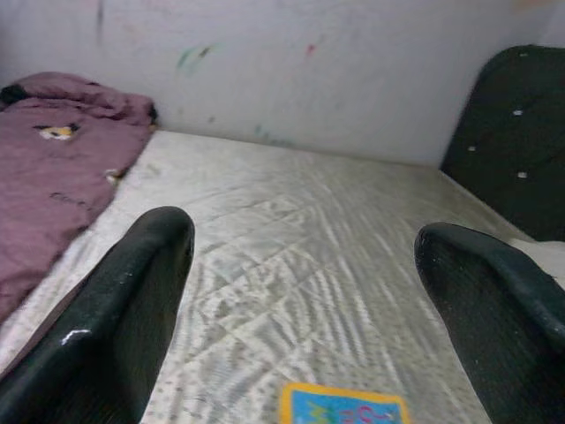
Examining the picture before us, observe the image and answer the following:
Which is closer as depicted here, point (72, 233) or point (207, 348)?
point (207, 348)

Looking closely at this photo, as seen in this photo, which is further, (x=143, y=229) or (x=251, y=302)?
(x=251, y=302)

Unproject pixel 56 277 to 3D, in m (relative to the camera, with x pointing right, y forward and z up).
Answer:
(-0.379, 0.596, -0.112)

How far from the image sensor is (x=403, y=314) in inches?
26.87

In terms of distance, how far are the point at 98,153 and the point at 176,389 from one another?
2.406 feet

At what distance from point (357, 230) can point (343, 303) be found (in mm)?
299

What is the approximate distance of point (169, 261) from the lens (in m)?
0.08

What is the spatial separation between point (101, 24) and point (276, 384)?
1.21 meters

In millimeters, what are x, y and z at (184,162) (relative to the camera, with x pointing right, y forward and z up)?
(-305, 1096, 144)

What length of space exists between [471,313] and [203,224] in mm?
779

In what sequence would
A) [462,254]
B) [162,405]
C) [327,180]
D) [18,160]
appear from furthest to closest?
[327,180]
[18,160]
[162,405]
[462,254]

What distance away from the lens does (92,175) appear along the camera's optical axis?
2.842ft

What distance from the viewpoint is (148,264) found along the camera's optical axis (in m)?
0.07

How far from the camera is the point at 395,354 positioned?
23.24 inches

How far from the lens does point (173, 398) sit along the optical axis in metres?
0.46

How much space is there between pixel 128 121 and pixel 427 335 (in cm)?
107.5

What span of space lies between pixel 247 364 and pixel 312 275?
10.17 inches

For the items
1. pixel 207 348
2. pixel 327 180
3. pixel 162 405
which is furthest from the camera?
pixel 327 180

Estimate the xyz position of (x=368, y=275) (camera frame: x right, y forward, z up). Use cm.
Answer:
(17.8, 77.5, -13.9)

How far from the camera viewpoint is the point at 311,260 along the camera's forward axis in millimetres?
779

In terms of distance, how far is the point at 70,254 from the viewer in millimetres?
649

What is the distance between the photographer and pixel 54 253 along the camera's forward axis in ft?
2.04

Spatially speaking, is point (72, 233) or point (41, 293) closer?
point (41, 293)
